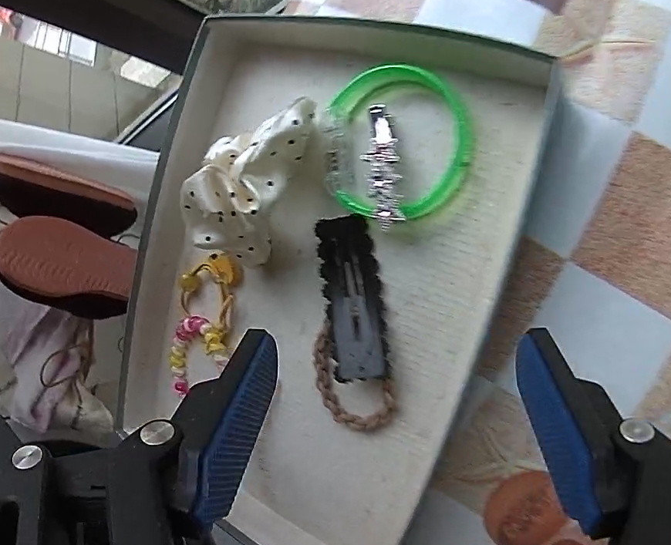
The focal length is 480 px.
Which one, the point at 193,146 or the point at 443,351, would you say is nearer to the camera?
the point at 443,351

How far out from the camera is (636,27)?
16.7cm

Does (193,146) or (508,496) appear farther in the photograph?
(193,146)

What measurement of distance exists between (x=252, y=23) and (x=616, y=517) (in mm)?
272

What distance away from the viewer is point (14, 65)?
2530mm

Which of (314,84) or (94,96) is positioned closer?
(314,84)

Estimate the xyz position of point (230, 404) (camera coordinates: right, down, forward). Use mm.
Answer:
(-22, 27, 93)

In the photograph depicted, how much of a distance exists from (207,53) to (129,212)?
458mm

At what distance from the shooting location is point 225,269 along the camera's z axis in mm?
277

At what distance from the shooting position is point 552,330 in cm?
19.6

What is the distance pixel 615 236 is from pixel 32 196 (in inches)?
24.90

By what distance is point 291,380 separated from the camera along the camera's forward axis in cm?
26.3

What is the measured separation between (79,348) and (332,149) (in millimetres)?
534

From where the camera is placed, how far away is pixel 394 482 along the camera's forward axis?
23.5 centimetres

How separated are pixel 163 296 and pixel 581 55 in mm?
291

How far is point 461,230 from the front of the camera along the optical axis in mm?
213

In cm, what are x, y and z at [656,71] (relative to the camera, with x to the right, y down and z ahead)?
(14.5, -8.9, 16.4)

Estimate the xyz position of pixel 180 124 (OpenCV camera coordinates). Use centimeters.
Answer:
(-9.8, -8.8, 27.3)

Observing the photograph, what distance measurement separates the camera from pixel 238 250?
249 millimetres

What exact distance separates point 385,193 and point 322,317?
7.8 centimetres

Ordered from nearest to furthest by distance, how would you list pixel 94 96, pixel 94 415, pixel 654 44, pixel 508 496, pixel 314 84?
pixel 654 44
pixel 508 496
pixel 314 84
pixel 94 415
pixel 94 96

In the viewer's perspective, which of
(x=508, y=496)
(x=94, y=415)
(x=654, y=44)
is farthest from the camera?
(x=94, y=415)

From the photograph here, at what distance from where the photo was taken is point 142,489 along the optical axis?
0.069 meters
